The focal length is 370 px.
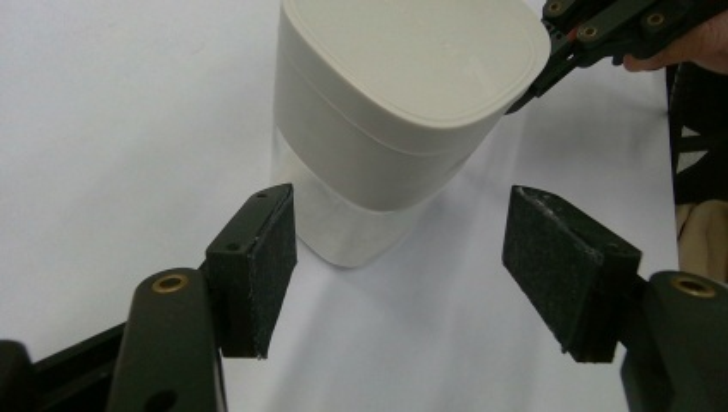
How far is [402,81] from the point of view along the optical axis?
0.378 feet

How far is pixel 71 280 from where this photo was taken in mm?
160

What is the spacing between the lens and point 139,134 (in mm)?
201

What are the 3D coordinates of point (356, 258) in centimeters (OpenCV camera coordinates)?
(-0.4, 2.7, 19.3)

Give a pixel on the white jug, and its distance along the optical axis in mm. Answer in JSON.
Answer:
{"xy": [404, 110], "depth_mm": 112}

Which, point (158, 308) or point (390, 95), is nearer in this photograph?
point (158, 308)

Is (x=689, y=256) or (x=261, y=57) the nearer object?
(x=261, y=57)

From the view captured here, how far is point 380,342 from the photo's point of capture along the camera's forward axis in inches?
7.06

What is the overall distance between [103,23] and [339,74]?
8.29 inches

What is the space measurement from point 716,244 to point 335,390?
1.085ft

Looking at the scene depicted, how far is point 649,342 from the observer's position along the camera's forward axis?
0.206 feet

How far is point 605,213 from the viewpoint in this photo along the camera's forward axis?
0.256 meters

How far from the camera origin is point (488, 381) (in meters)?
0.183

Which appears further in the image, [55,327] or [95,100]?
[95,100]

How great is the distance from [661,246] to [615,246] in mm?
243

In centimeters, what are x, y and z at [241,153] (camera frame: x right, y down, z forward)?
(-6.9, -3.0, 21.0)

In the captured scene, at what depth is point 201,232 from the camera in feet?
0.602

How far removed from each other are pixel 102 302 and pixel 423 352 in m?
0.147
